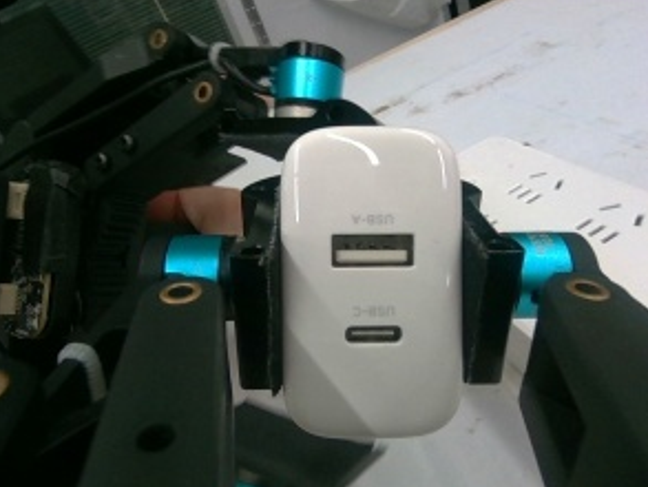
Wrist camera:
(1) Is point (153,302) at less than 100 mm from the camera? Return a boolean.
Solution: True
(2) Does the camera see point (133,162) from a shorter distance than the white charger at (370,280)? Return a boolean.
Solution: False
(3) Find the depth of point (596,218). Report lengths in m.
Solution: 0.200 m.
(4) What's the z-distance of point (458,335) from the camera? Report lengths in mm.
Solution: 95 mm.
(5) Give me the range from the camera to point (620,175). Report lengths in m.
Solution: 0.260 m.
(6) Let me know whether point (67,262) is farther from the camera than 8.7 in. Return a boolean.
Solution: False
